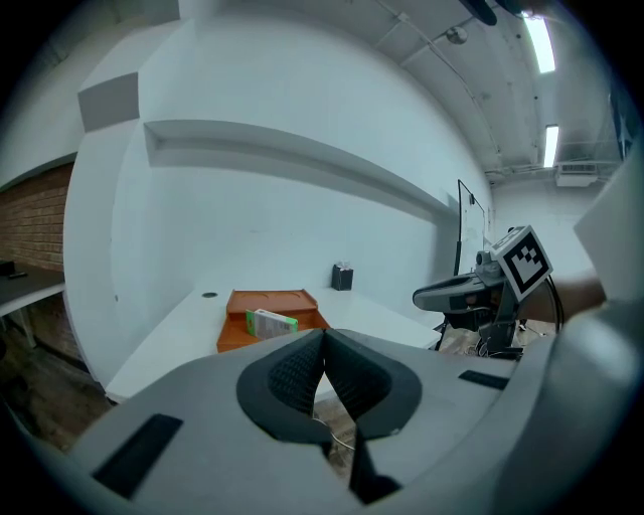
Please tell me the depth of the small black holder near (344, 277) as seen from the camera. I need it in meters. Approximately 0.956 meters.
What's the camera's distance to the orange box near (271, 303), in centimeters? Approximately 48.0 centimeters.
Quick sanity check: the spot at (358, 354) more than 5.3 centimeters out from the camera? Yep.
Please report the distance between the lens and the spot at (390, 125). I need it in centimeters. Approximately 95.4 centimeters.
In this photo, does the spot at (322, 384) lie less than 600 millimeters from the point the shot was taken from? Yep.
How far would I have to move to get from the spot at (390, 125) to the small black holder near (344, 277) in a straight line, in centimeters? Approximately 128.1 centimeters.
